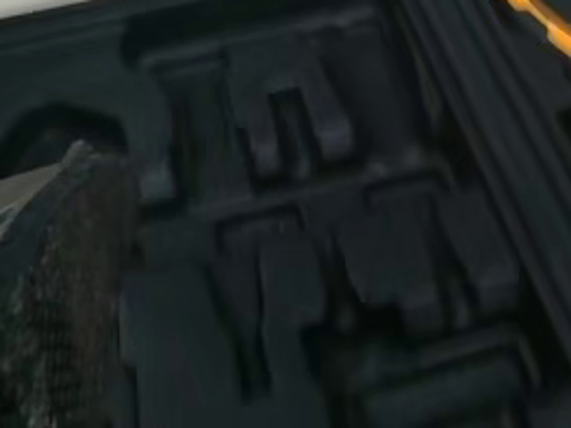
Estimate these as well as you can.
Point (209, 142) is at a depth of 255 mm.
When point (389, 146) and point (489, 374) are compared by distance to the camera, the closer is point (489, 374).
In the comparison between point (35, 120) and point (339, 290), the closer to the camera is point (339, 290).
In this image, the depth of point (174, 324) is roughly 216 mm.
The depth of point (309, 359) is 206 mm.
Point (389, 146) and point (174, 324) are 74 mm apart.
